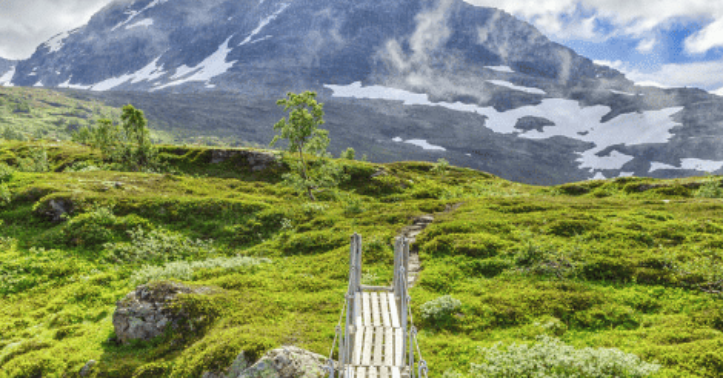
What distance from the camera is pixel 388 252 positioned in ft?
110

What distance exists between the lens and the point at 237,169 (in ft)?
256

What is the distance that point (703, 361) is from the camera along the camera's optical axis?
17668mm

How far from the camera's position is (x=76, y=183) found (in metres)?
48.4

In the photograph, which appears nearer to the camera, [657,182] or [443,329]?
[443,329]

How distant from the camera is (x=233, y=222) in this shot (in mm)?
42989

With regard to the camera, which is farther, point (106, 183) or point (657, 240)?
point (106, 183)

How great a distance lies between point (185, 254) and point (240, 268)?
23.8 feet

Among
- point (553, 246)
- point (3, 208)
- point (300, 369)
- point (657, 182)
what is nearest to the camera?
point (300, 369)

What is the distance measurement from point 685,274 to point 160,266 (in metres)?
32.9

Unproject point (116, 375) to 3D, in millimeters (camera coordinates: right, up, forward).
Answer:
(-10883, -8279, 18891)

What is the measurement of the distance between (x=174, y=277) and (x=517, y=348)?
21274 mm

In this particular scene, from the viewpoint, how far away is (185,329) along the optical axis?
21.7m

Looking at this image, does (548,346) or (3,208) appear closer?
(548,346)

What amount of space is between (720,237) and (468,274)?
1782cm

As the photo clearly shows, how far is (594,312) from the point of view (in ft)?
74.1

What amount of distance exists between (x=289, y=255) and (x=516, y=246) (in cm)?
1647

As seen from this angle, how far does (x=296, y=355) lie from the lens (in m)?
17.4

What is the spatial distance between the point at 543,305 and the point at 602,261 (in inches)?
305

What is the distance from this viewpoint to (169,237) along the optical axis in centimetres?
3720

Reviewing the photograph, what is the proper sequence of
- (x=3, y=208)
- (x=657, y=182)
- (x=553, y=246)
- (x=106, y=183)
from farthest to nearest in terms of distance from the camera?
(x=657, y=182) > (x=106, y=183) > (x=3, y=208) > (x=553, y=246)

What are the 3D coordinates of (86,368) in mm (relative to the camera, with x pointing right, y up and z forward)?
(-12362, -8057, 19097)

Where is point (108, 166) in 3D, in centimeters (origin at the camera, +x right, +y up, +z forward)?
(-4199, 362, 7297)
